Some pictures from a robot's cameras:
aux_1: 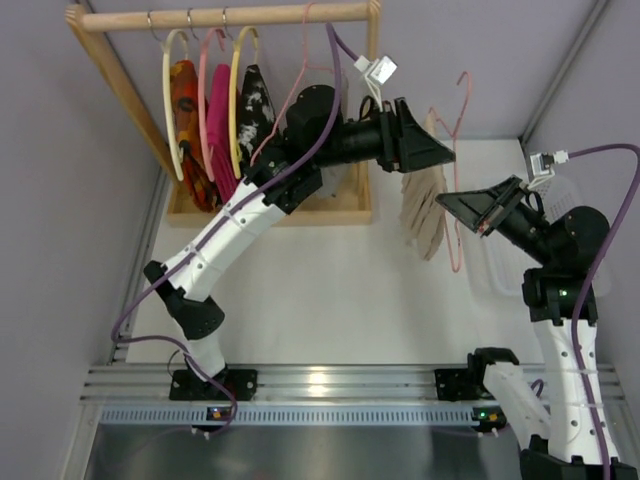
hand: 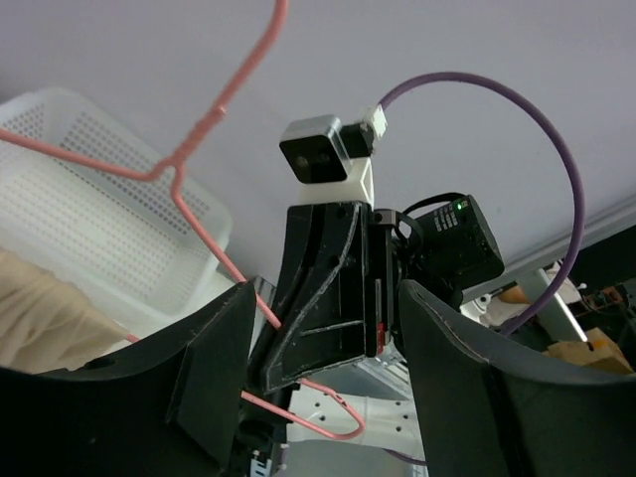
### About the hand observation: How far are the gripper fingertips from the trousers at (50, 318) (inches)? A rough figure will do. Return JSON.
{"value_in": 7}

